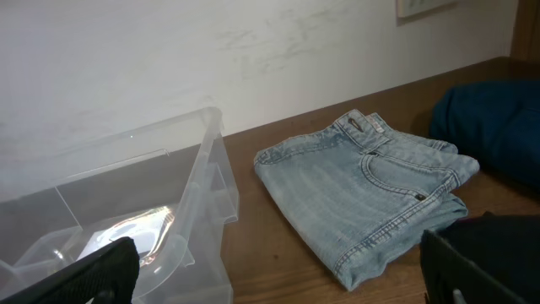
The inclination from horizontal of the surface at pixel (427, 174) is 9 degrees.
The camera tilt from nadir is 61 degrees.
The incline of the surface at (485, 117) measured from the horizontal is 23 degrees.
